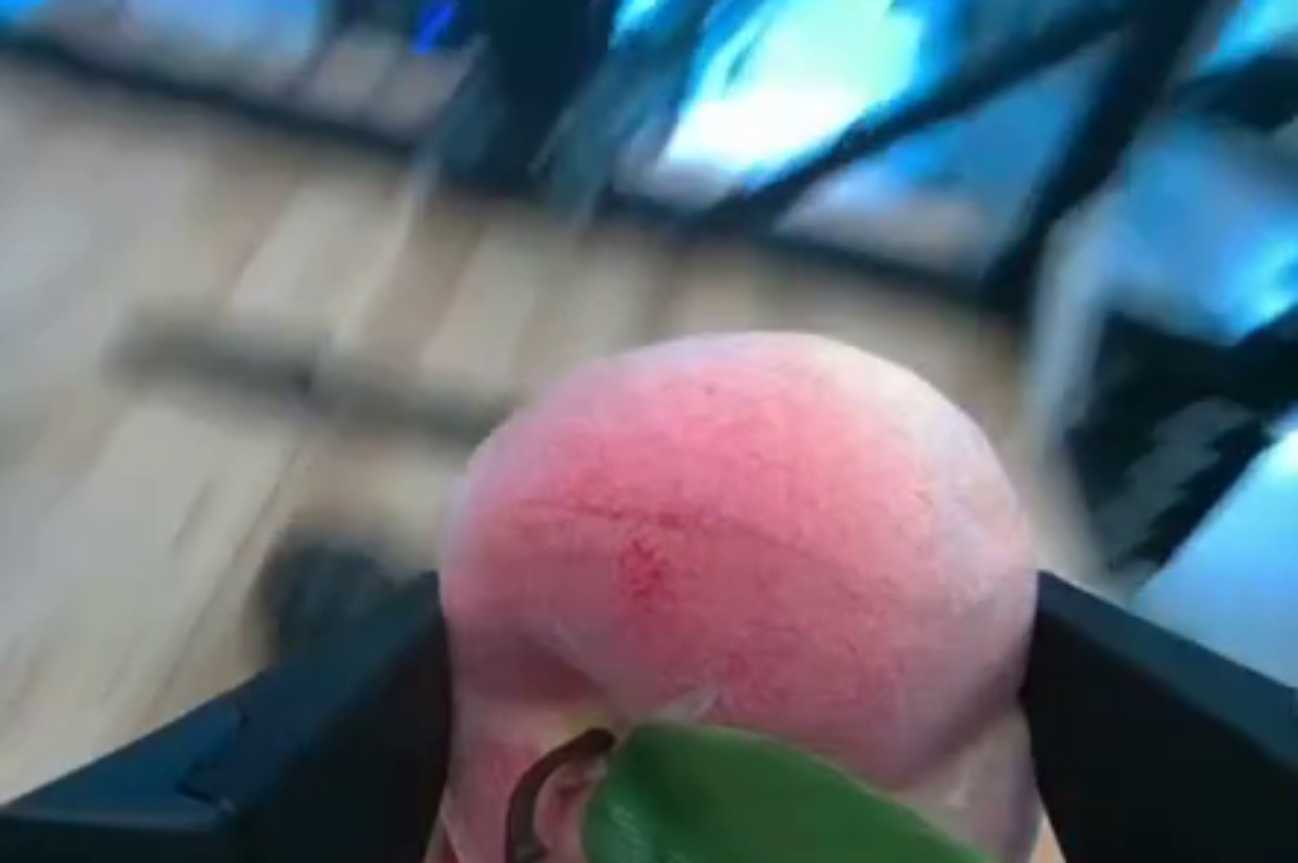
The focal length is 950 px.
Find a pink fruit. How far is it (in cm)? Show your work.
Pixel: (735, 559)
Edge pixels: (452, 656), (1022, 643)
Apparent size = √((1022 − 452)² + (656 − 643)²) = 570 px
Real size ≈ 5.5 cm
Depth = focal length × real size / apparent size = 950 × 5.5 / 570 = 9.2 cm
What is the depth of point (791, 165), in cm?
65.3
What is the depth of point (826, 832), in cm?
7.3
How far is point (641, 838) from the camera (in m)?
0.079
